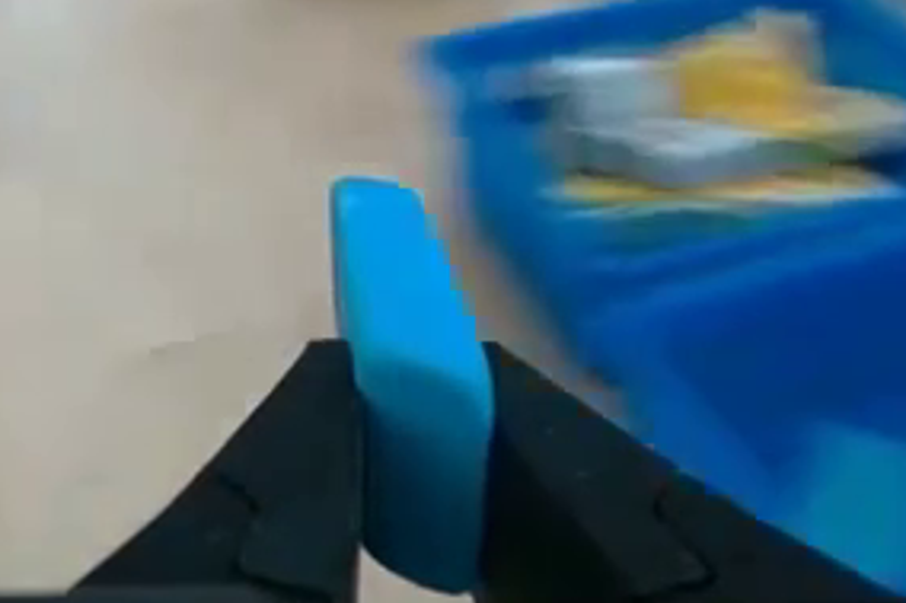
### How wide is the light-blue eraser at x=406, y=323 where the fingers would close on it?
1.1 cm

